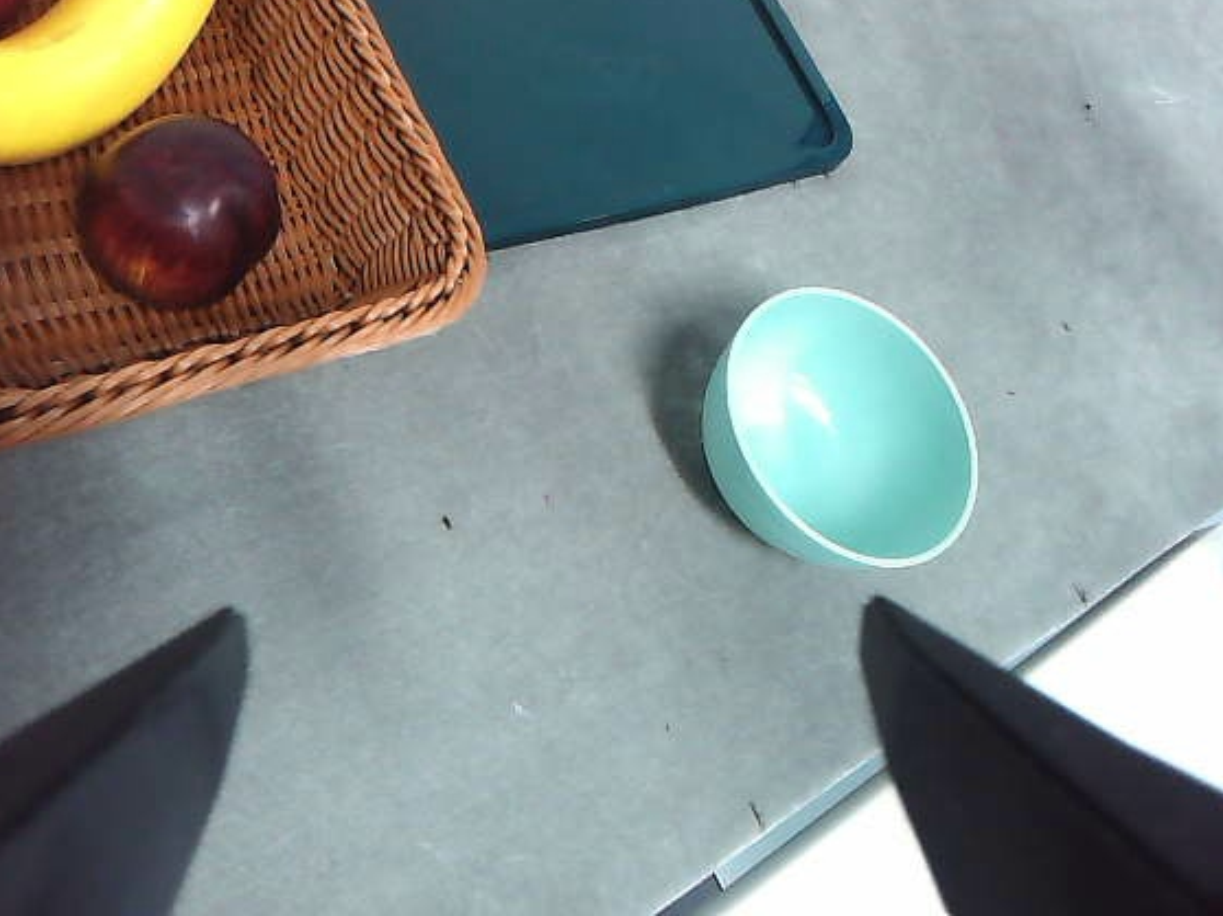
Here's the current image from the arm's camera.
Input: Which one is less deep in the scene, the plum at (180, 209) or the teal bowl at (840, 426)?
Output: plum
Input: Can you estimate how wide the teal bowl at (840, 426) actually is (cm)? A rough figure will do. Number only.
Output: 12
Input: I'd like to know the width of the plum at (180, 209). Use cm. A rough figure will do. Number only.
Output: 7
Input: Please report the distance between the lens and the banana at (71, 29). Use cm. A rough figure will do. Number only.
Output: 34
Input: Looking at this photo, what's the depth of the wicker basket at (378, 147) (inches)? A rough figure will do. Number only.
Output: 15
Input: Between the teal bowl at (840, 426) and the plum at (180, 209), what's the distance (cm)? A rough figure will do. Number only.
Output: 30
